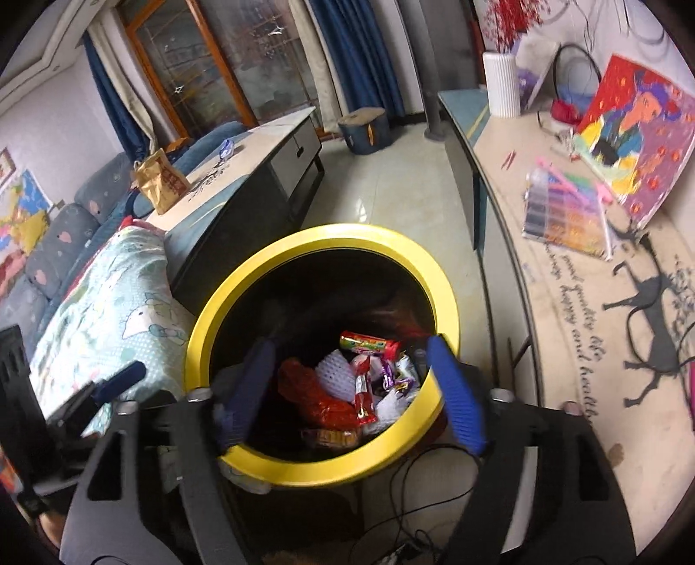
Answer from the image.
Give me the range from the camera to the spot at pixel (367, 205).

about 1198 mm

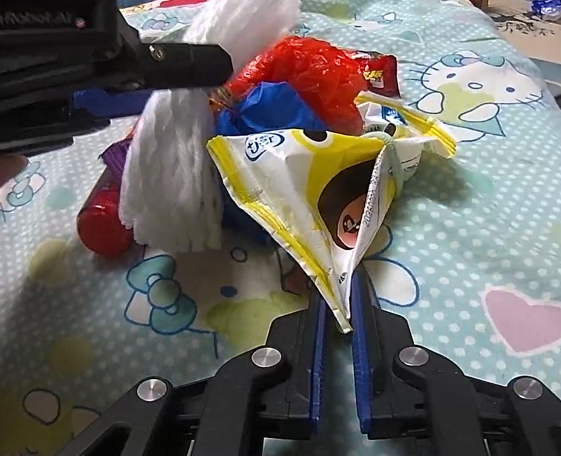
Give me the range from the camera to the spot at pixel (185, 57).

about 117 mm

